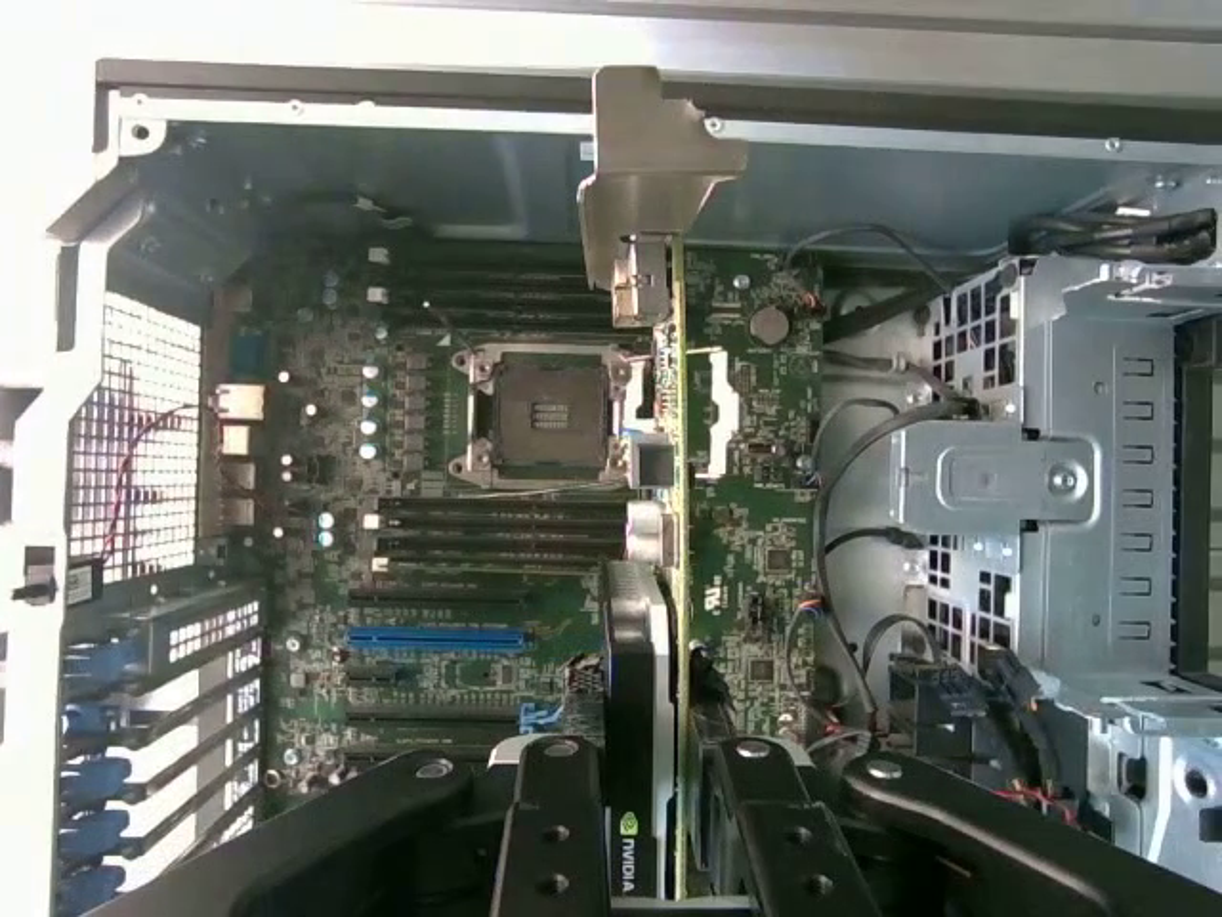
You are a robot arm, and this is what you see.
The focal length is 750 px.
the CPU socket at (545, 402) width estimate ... 7.9 centimetres
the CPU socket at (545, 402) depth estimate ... 39.1 centimetres
